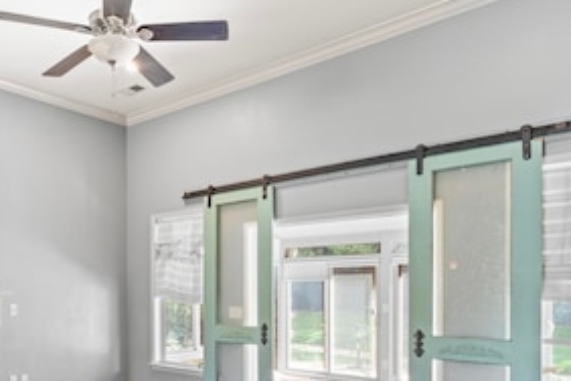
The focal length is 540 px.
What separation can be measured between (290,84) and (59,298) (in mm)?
3678

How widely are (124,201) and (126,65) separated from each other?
13.0 ft

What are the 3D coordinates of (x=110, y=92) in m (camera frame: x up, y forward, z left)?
(1.16, 6.49, 2.14)

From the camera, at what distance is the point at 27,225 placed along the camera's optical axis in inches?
236

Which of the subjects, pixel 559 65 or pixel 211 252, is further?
pixel 211 252

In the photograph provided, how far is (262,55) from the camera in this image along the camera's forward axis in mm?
5898

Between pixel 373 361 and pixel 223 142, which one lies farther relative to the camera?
pixel 373 361

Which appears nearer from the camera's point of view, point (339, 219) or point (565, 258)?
point (565, 258)

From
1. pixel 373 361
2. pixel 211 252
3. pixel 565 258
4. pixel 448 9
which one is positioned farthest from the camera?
pixel 373 361

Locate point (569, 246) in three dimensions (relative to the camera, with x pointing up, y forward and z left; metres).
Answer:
(-0.45, 4.35, -1.98)

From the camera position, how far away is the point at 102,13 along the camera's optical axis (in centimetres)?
327

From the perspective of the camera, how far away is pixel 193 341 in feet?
21.6

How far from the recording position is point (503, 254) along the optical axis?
15.1ft

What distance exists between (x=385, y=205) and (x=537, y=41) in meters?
1.63

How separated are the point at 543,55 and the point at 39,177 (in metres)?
5.12

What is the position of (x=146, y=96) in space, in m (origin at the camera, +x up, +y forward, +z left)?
(1.13, 6.71, 1.74)

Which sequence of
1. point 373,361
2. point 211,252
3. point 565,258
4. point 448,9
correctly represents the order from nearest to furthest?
point 565,258 < point 448,9 < point 211,252 < point 373,361

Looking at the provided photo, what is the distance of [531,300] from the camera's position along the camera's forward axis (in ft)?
14.3

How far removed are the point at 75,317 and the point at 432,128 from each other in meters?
4.54

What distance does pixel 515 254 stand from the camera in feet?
14.7

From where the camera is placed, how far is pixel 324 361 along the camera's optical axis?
997cm

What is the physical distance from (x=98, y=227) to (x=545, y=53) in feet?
16.5

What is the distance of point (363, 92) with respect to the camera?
5560 millimetres
